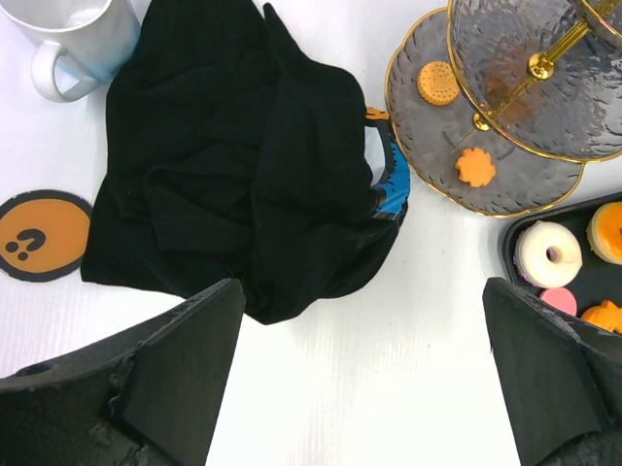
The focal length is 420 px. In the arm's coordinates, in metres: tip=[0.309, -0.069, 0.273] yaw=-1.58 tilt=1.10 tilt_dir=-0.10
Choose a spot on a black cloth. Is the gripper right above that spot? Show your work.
Black cloth: pixel (236, 199)
Where the gripper would land: (318, 309)
Offset right in the picture: about -0.074 m
Offset up in the picture: about 0.090 m
Picture right, in the arm's axes = (cos(yaw), sin(yaw)) = (cos(-1.58), sin(-1.58)) = (-0.009, -1.000)
Picture up, in the arm's axes = (-sin(yaw), cos(yaw)) = (1.000, -0.009)
Move = offset right * picture right + offset up * picture up = -0.074 * (-0.009, -1.000) + 0.090 * (1.000, -0.009) = (0.091, 0.073) m
Target = tip + move = (0.309, -0.069) + (0.091, 0.073) = (0.400, 0.004) m
Distance to move = sqrt(0.091^2 + 0.073^2) = 0.117 m
Lined up (within 0.02 m)? 0.117 >= 0.02, so no
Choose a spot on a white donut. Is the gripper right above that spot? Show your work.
White donut: pixel (548, 251)
Where the gripper would land: (318, 309)
Offset right in the picture: about 0.241 m
Offset up in the picture: about 0.059 m
Picture right, in the arm's axes = (cos(yaw), sin(yaw)) = (cos(-1.58), sin(-1.58)) = (-0.009, -1.000)
Picture up, in the arm's axes = (-sin(yaw), cos(yaw)) = (1.000, -0.009)
Move = offset right * picture right + offset up * picture up = 0.241 * (-0.009, -1.000) + 0.059 * (1.000, -0.009) = (0.057, -0.242) m
Target = tip + move = (0.309, -0.069) + (0.057, -0.242) = (0.366, -0.311) m
Distance to move = sqrt(0.057^2 + (-0.242)^2) = 0.249 m
Lined up (within 0.02 m)? 0.249 >= 0.02, so no
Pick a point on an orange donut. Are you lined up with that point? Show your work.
Orange donut: pixel (620, 233)
Where the gripper would land: (318, 309)
Offset right in the picture: about 0.320 m
Offset up in the picture: about 0.079 m
Picture right, in the arm's axes = (cos(yaw), sin(yaw)) = (cos(-1.58), sin(-1.58)) = (-0.009, -1.000)
Picture up, in the arm's axes = (-sin(yaw), cos(yaw)) = (1.000, -0.009)
Move = offset right * picture right + offset up * picture up = 0.320 * (-0.009, -1.000) + 0.079 * (1.000, -0.009) = (0.076, -0.321) m
Target = tip + move = (0.309, -0.069) + (0.076, -0.321) = (0.385, -0.390) m
Distance to move = sqrt(0.076^2 + (-0.321)^2) = 0.330 m
Lined up (within 0.02 m)? 0.330 >= 0.02, so no
